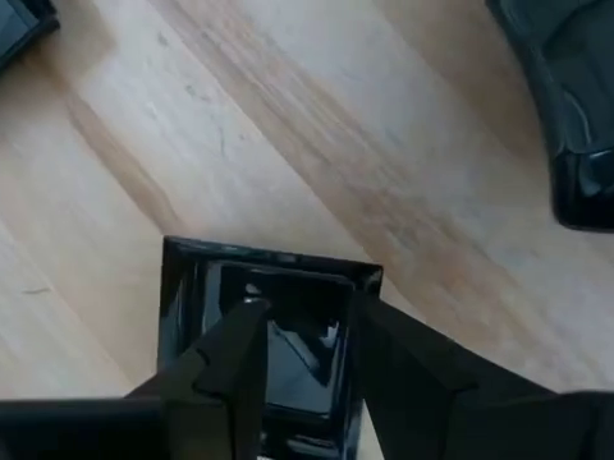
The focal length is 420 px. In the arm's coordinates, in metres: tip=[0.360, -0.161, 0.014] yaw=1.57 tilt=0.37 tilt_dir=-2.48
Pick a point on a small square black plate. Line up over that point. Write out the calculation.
Small square black plate: at (218, 275)
Spot straight below the gripper: (310, 296)
Offset right in the picture ≈ -0.028 m
Offset up in the picture ≈ 0.005 m
Picture right, in the arm's axes = (cos(yaw), sin(yaw)) = (cos(1.57), sin(1.57)) = (0.001, 1.000)
Picture up, in the arm's axes = (-sin(yaw), cos(yaw)) = (-1.000, 0.001)
Move = offset right · picture right + offset up · picture up = -0.028 · (0.001, 1.000) + 0.005 · (-1.000, 0.001) = (-0.005, -0.028) m
Goal = tip + move = (0.360, -0.161) + (-0.005, -0.028) = (0.355, -0.189) m
Distance to move = √((-0.005)² + (-0.028)²) = 0.028 m
Lined up to begin with (within 0.02 m)? 0.028 ≥ 0.02, so no
